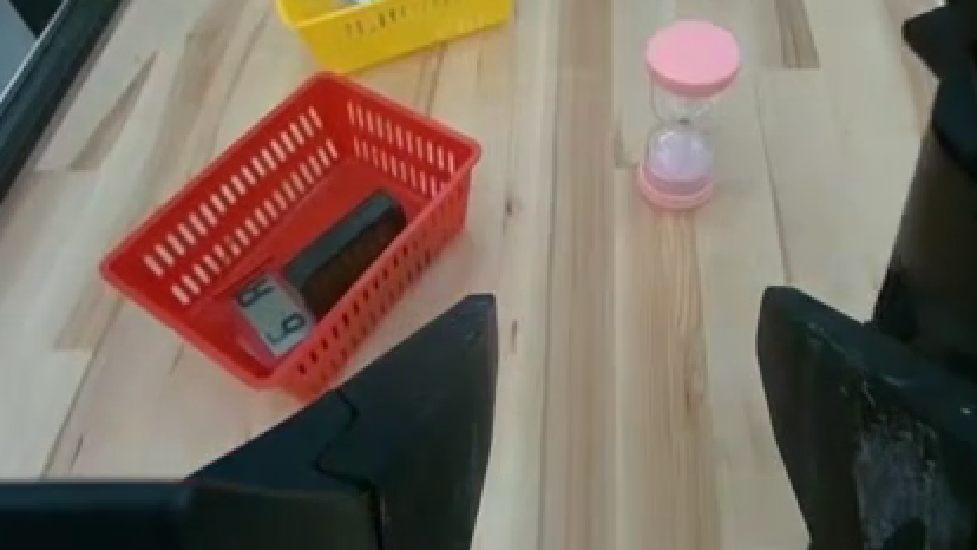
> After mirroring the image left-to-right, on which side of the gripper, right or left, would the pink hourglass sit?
left
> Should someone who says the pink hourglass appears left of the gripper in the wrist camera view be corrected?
yes
